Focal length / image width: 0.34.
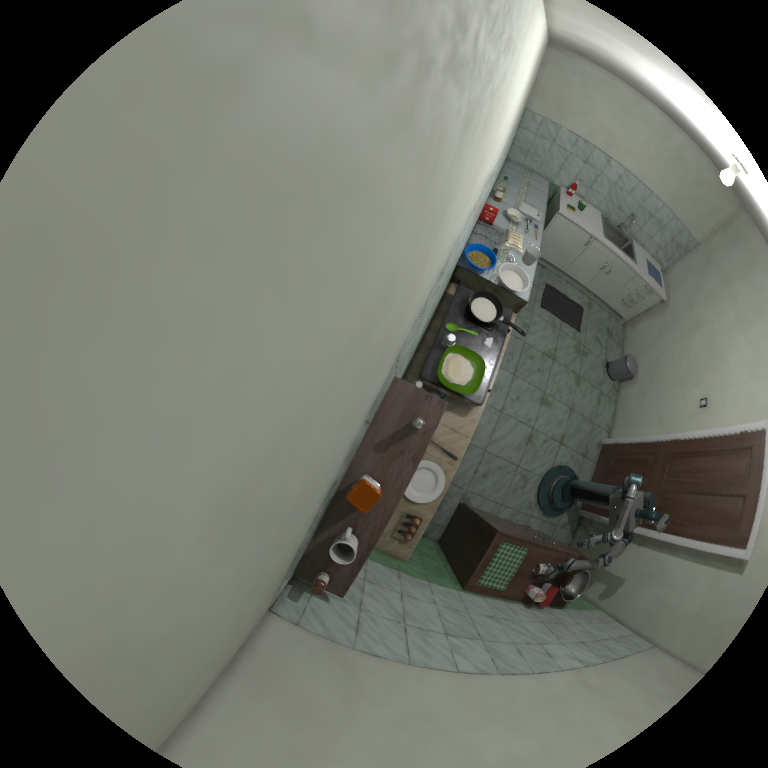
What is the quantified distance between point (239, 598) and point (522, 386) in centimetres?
263.9

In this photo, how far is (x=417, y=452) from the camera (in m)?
0.81

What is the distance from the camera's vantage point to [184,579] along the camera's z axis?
0.303ft

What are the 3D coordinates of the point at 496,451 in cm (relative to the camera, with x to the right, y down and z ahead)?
(104.3, 62.6, 221.5)

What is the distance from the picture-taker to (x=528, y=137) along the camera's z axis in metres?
1.55

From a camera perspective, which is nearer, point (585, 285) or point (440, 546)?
point (440, 546)

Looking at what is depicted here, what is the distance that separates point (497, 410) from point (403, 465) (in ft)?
5.89

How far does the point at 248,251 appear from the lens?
69 mm

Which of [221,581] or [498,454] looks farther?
[498,454]

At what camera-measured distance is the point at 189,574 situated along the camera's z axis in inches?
3.83

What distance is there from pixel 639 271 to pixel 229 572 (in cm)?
354.3

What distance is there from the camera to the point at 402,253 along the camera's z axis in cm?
24.6

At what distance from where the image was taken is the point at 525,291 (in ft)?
5.14

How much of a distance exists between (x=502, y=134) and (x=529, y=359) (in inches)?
86.97

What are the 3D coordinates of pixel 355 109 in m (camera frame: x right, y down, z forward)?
(-0.011, -0.110, 0.062)

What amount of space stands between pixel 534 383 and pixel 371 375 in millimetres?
2449

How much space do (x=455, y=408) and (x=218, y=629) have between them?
1.58 meters

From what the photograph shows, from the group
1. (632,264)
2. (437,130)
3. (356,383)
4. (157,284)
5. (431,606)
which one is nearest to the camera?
(157,284)

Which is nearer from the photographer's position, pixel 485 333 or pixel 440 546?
pixel 485 333

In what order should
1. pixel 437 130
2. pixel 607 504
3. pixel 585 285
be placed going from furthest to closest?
pixel 585 285
pixel 607 504
pixel 437 130

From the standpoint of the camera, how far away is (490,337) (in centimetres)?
153.3

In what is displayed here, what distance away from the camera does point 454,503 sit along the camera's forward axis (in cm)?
212.5

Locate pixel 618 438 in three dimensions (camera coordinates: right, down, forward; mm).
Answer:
(2502, 581, 1951)
